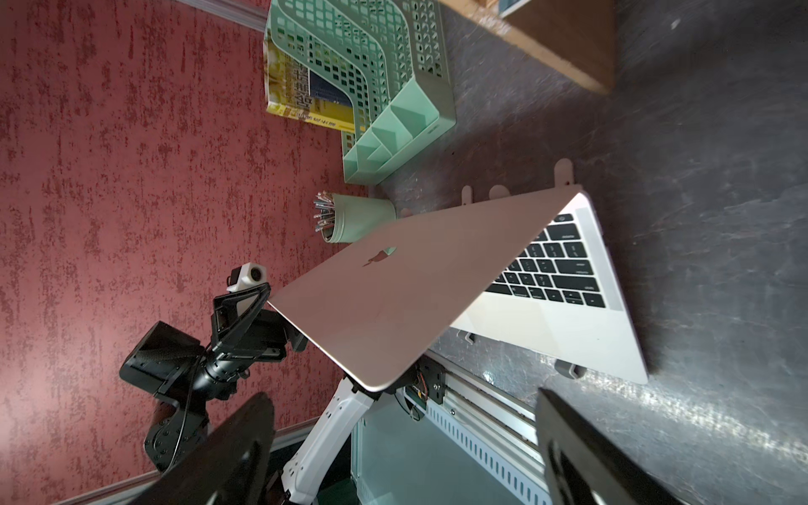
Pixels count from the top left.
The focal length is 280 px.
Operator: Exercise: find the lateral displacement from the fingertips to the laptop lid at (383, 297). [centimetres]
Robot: 1.3 centimetres left
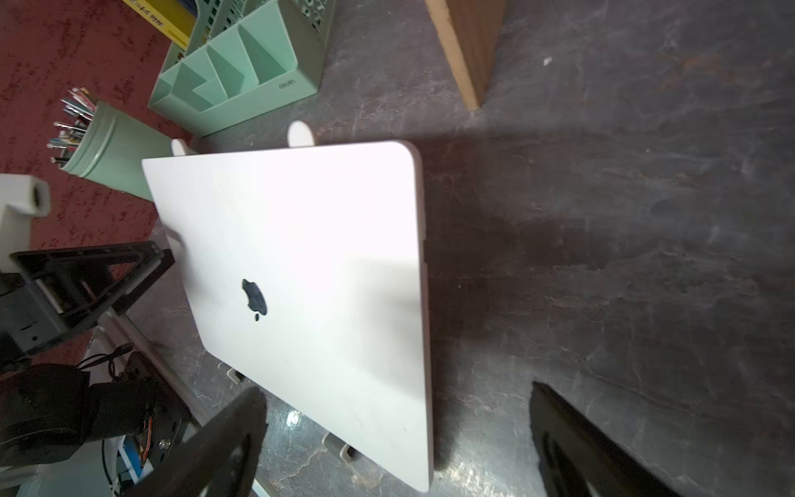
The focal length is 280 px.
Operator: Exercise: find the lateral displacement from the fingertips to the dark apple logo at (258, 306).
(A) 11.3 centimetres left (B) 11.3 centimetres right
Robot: A
